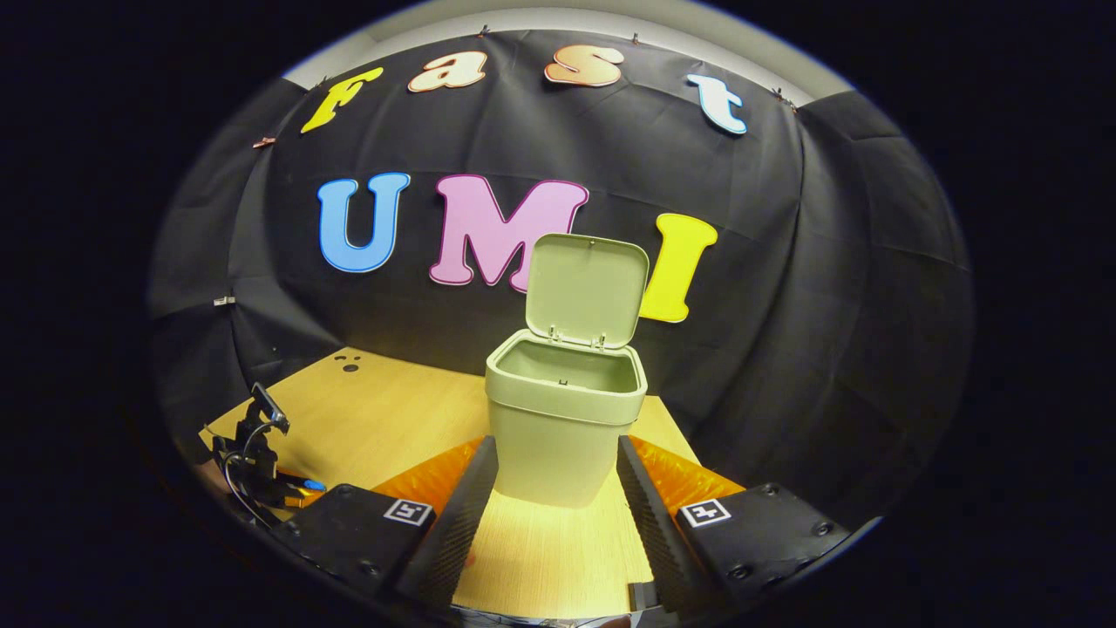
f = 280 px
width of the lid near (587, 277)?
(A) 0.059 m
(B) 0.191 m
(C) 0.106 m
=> B
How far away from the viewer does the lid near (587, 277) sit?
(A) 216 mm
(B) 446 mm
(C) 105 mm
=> B
